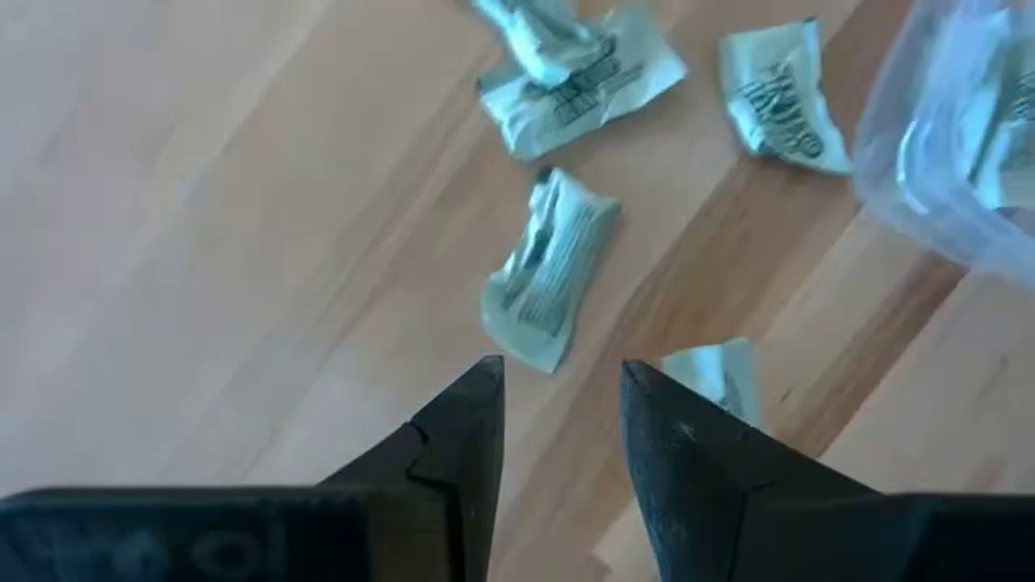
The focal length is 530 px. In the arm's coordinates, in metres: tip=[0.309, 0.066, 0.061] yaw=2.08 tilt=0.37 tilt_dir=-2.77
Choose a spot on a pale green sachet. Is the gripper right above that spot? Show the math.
Pale green sachet: at (534, 291)
Where the gripper would land: (543, 357)
Error right in the picture ≈ -0.003 m
Error up in the picture ≈ 0.021 m
Picture right, in the arm's axes = (cos(yaw), sin(yaw)) = (cos(2.08), sin(2.08)) = (-0.487, 0.873)
Picture up, in the arm's axes = (-sin(yaw), cos(yaw)) = (-0.873, -0.487)
Move = error right × picture right + error up × picture up = -0.003 × (-0.487, 0.873) + 0.021 × (-0.873, -0.487) = (-0.017, -0.013) m
Target = tip + move = (0.309, 0.066) + (-0.017, -0.013) = (0.292, 0.053) m
Distance to move = √((-0.017)² + (-0.013)²) = 0.021 m
Lined up (within 0.02 m)? 0.021 ≥ 0.02, so no
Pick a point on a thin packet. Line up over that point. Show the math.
Thin packet: at (544, 115)
Where the gripper would land: (543, 357)
Error right in the picture ≈ -0.001 m
Error up in the picture ≈ 0.077 m
Picture right, in the arm's axes = (cos(yaw), sin(yaw)) = (cos(2.08), sin(2.08)) = (-0.487, 0.873)
Picture up, in the arm's axes = (-sin(yaw), cos(yaw)) = (-0.873, -0.487)
Move = error right × picture right + error up × picture up = -0.001 × (-0.487, 0.873) + 0.077 × (-0.873, -0.487) = (-0.067, -0.038) m
Target = tip + move = (0.309, 0.066) + (-0.067, -0.038) = (0.242, 0.028) m
Distance to move = √((-0.067)² + (-0.038)²) = 0.077 m
Lined up to begin with (within 0.02 m)? 0.077 ≥ 0.02, so no
